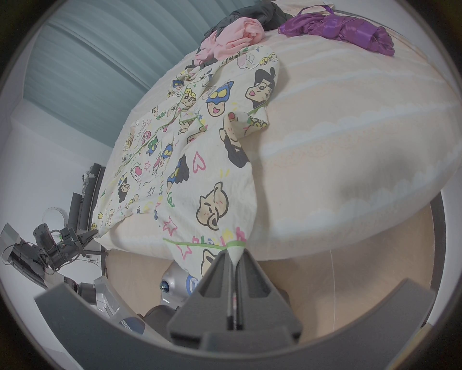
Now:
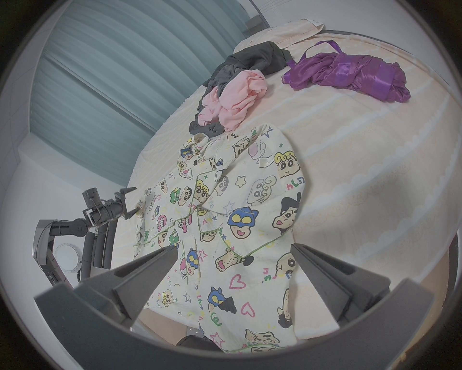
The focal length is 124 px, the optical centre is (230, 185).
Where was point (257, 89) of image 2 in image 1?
[252, 32]
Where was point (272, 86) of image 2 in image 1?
[269, 36]
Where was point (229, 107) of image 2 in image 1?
[224, 43]
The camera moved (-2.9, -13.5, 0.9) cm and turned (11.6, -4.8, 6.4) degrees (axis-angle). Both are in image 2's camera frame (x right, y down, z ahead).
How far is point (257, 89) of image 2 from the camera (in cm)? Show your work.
Same point in image 1: (252, 32)
Lens distortion: too large to triangulate
Depth by eye ≈ 25.8 cm
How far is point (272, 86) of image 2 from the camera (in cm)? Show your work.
Same point in image 1: (269, 36)
Lens distortion: too large to triangulate
Depth by eye ≈ 29.6 cm
